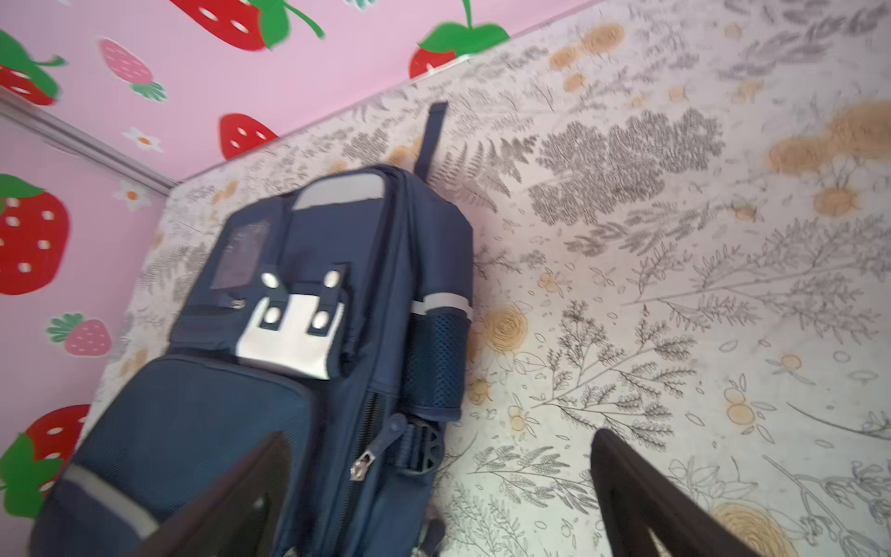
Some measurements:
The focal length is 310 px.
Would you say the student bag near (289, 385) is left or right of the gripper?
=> left
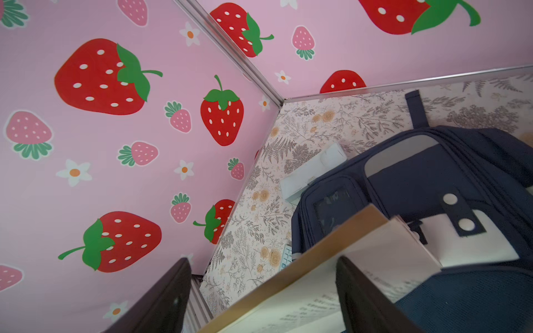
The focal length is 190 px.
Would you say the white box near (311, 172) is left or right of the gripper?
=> right
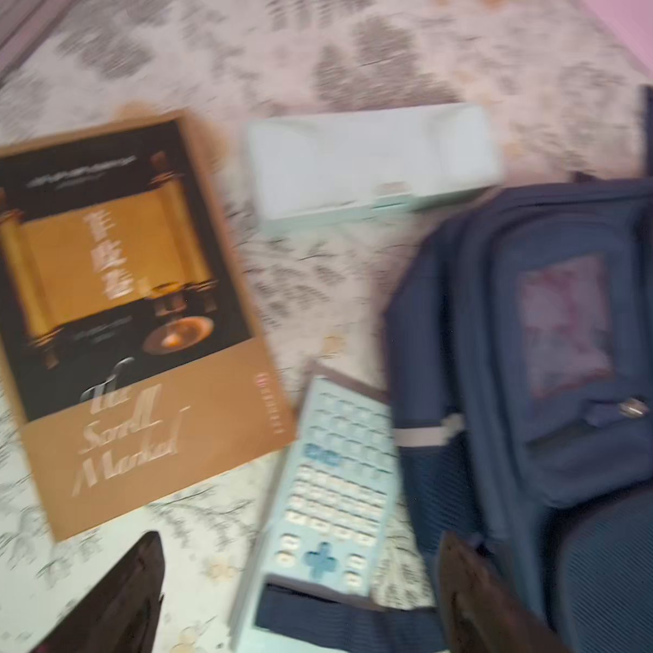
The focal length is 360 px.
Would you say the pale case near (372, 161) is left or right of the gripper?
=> right
